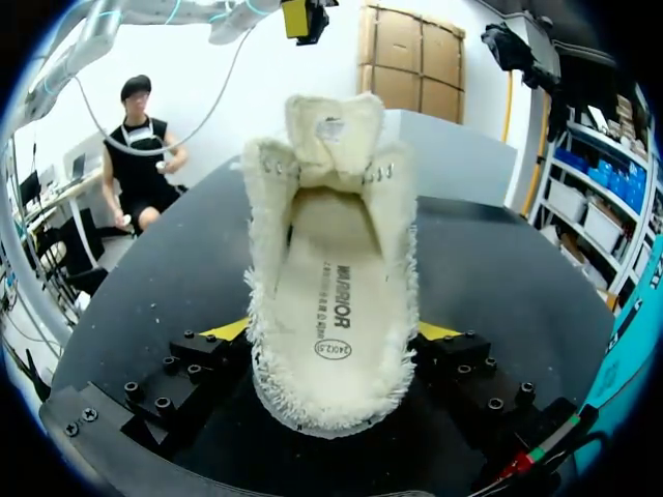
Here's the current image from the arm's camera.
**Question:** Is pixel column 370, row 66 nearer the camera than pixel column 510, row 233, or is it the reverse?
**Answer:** pixel column 510, row 233

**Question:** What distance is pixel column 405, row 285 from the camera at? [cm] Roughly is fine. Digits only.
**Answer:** 9

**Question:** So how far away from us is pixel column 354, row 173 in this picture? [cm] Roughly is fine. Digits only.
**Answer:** 16

